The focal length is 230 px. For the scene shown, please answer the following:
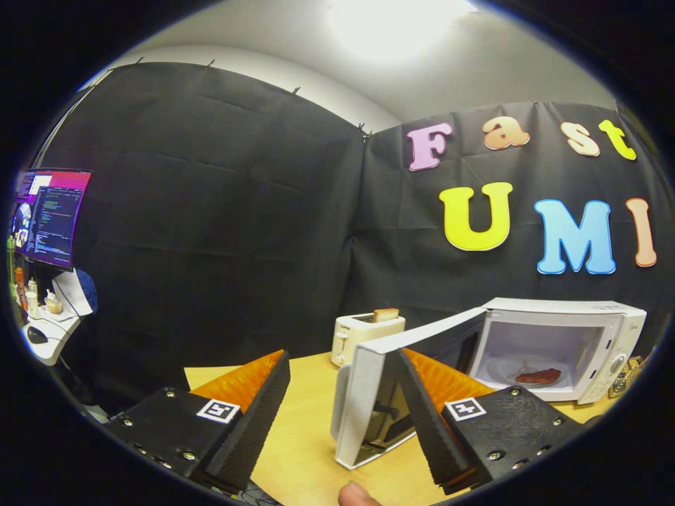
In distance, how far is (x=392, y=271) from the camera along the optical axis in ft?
3.249

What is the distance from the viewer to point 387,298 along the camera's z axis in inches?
38.16

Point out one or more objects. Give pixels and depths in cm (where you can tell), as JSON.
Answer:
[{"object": "small cream-white toaster", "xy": [363, 334], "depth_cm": 52.1}, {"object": "round plate", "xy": [503, 369], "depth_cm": 37.9}, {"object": "small white side desk", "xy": [50, 334]}, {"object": "white microwave door", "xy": [373, 393]}, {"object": "white box-shaped microwave", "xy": [563, 344]}, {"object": "person", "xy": [356, 495]}]

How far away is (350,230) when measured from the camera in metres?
1.160

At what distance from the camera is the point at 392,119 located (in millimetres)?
2352

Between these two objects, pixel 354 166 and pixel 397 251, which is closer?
pixel 397 251

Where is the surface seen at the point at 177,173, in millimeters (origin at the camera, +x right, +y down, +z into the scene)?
(-606, -353, 668)

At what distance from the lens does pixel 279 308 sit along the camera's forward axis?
92.0 centimetres

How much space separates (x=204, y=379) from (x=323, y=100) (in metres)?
2.390

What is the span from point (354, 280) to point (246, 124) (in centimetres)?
99.9

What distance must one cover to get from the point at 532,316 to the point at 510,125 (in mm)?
1045

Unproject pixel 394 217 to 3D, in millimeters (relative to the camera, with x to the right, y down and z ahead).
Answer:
(269, -194, 1054)

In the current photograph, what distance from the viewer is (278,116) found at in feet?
3.085

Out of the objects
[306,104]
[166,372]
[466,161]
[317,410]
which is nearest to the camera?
[317,410]

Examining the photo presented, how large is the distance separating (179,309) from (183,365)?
26.4 centimetres

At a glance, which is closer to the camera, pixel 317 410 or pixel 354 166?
pixel 317 410

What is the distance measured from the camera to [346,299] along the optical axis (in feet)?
3.655

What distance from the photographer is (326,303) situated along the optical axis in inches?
41.38
